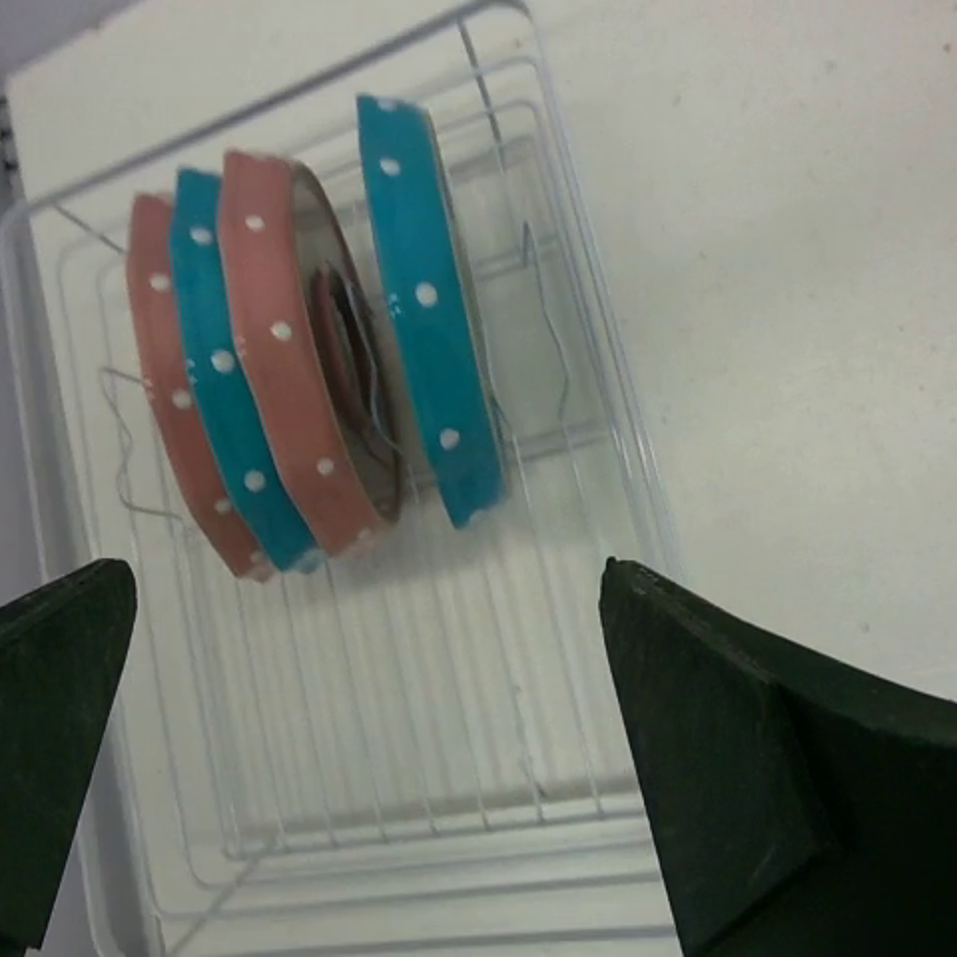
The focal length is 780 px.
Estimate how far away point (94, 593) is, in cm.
13.1
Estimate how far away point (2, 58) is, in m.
0.569
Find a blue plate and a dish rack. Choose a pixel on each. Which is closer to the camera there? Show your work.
Blue plate: at (413, 224), depth: about 25.9 cm
Dish rack: at (377, 732), depth: about 44.5 cm
Comparison: 25.9 < 44.5
Closer to the camera: blue plate
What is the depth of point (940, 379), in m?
0.366
